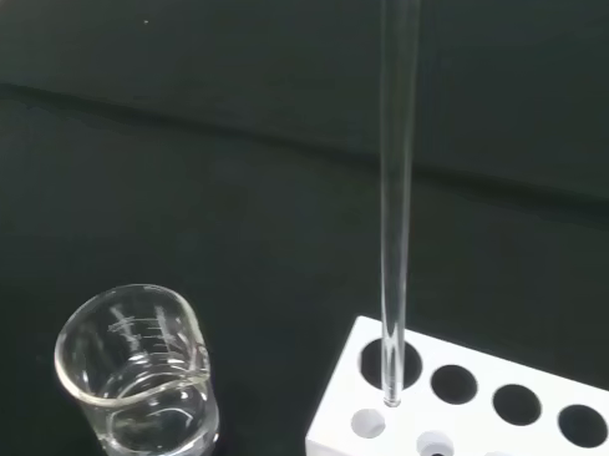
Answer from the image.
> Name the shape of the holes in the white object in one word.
Round
> Q: distance between point (199,192) and the rack at pixel (493,436)?
Around 31 cm
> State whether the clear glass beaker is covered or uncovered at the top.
Uncovered, open at the top
> Estimate the camera's range to the rack at pixel (493,436).
Around 34 cm
> Let me know the depth of point (518,222).
Around 54 cm
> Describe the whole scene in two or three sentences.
A clear glass beaker with white markings stands at the lower left on a dark, nearly black surface. At the lower right is a white rack with round holes, and a long, clear glass tube extends from the top of the photo down to the rack. A dark crease or ridge runs across the background.
> How far away does point (199,192) sit from the point where this was shot?
Around 57 cm
